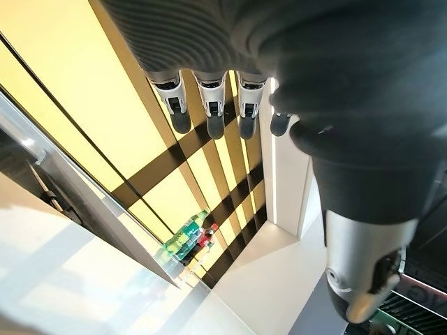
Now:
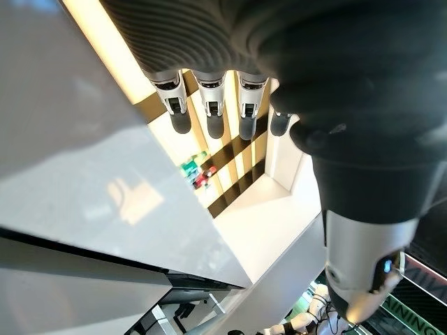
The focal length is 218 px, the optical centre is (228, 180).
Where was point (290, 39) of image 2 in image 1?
on the gripper
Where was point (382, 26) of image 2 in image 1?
on the gripper
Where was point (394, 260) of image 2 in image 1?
on the gripper
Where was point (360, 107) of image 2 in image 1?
on the gripper
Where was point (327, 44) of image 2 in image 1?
on the gripper
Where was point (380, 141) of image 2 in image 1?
on the gripper
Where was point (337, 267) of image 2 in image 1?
on the gripper
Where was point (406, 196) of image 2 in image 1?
on the gripper
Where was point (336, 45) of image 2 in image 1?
on the gripper
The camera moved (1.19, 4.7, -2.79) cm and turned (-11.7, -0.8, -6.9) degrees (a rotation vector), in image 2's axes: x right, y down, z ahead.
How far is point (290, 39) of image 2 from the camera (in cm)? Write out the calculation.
Match in image 1: it moves with the camera, so can't triangulate
Estimated depth ≈ 5.1 cm
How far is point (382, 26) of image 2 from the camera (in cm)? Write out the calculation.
Match in image 1: it moves with the camera, so can't triangulate
Estimated depth ≈ 4.3 cm
